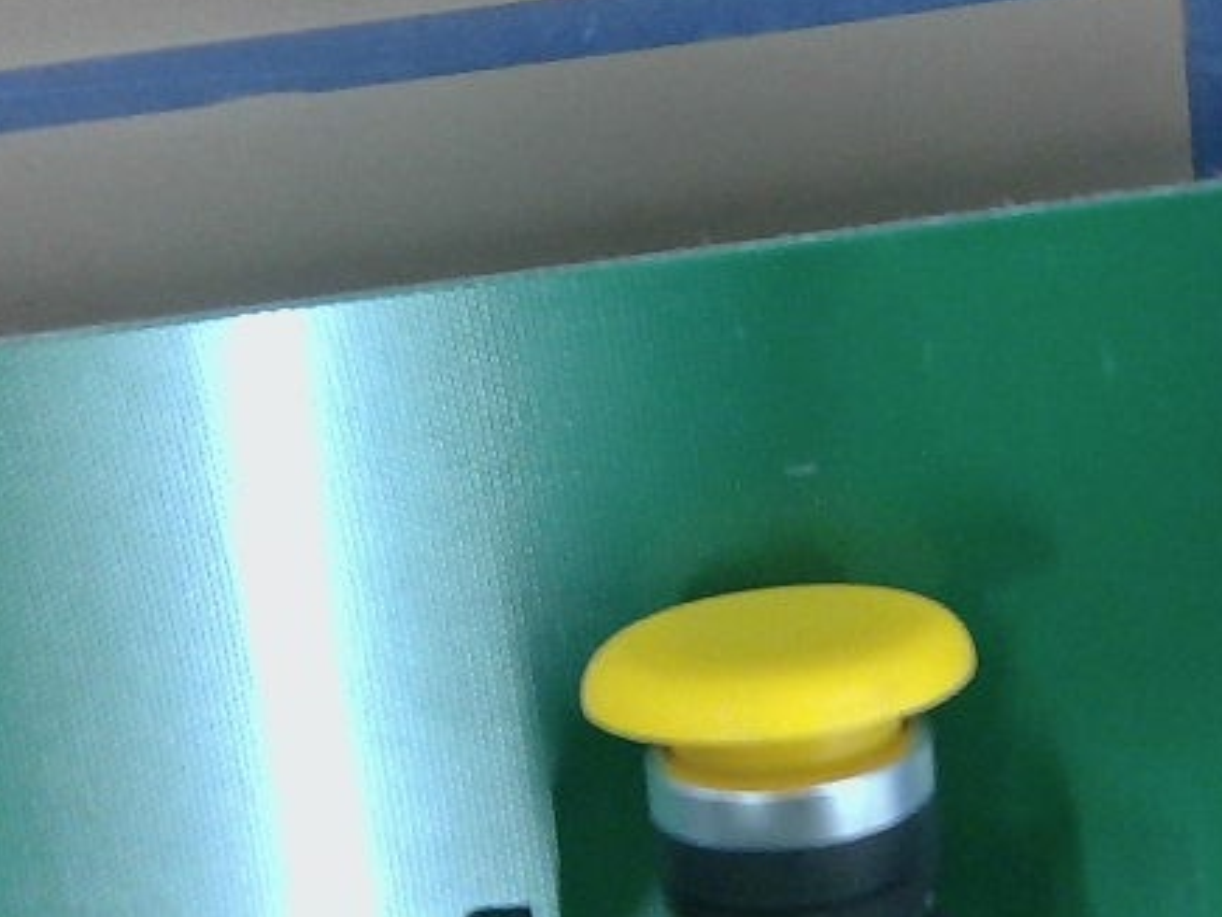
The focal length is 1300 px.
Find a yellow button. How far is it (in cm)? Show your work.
Location: (783, 685)
Edges: (587, 711), (974, 662)
Apparent span = sqrt((974 - 587)**2 + (711 - 662)**2) = 390 px
Real span ~ 4.1 cm
Depth = focal length * real span / apparent span = 1300 * 4.1 / 390 = 13.7 cm
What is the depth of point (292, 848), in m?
0.157
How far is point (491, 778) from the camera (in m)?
0.155
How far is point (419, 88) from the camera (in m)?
0.218
